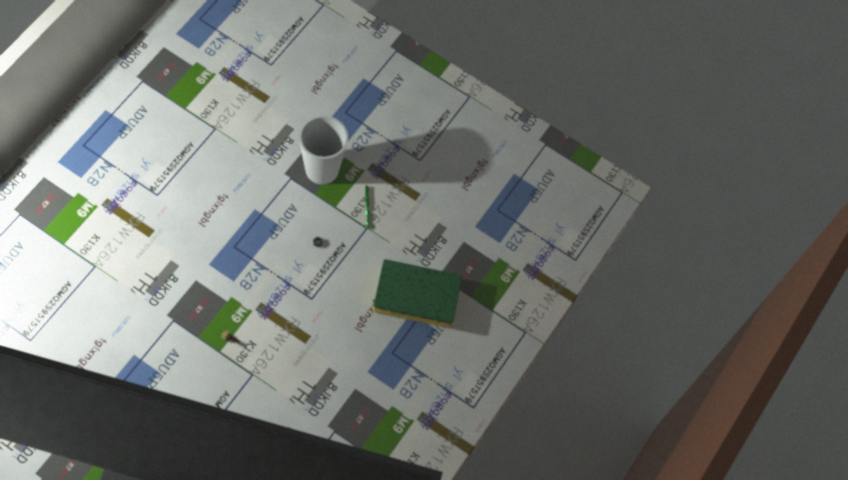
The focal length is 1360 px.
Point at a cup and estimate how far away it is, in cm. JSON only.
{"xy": [323, 143], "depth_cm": 195.2}
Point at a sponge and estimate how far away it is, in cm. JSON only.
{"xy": [417, 293], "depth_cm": 188.2}
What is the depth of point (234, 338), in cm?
184.8
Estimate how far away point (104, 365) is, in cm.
182.5
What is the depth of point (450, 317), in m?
1.871
